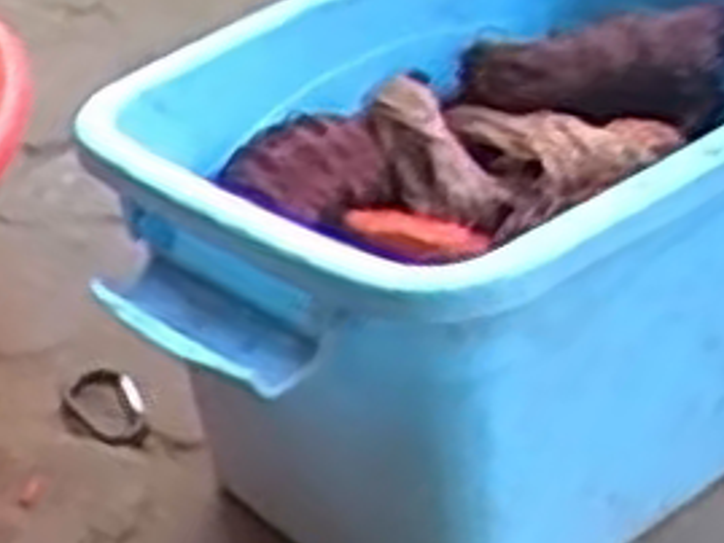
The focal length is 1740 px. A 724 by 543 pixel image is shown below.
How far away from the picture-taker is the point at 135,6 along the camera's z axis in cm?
101.1

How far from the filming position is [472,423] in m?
0.506

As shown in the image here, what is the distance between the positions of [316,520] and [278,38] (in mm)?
185

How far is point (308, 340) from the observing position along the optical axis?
0.511m

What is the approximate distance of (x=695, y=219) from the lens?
0.534m

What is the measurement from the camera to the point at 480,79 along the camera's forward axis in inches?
25.96

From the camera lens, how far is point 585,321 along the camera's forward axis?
1.695ft

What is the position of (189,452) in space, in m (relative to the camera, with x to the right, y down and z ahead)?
(-0.067, 0.071, 0.677)

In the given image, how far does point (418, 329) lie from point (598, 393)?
8.8cm

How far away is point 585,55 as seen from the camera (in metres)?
0.639

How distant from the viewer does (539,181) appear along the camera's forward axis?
605mm

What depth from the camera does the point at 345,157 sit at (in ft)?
2.030

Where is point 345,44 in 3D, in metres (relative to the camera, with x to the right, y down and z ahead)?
(-0.006, -0.087, 0.675)

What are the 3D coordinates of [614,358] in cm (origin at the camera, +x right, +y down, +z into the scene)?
(7.5, 2.6, 54.1)
